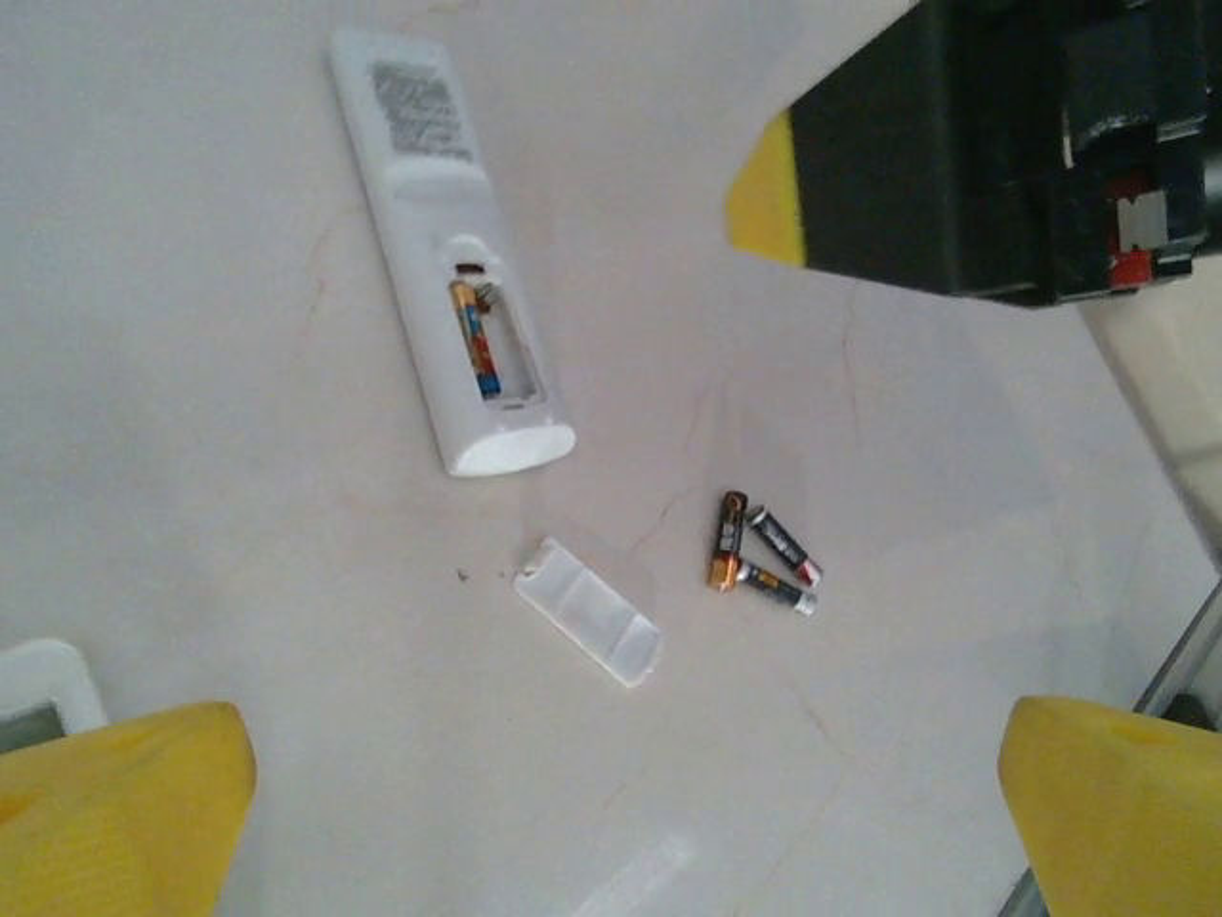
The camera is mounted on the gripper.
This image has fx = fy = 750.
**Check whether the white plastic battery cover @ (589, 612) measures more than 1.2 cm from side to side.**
yep

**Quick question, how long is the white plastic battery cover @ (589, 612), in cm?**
I'd say 6.2 cm.

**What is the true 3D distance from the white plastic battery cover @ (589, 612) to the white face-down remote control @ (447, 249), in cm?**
They're about 14.1 cm apart.

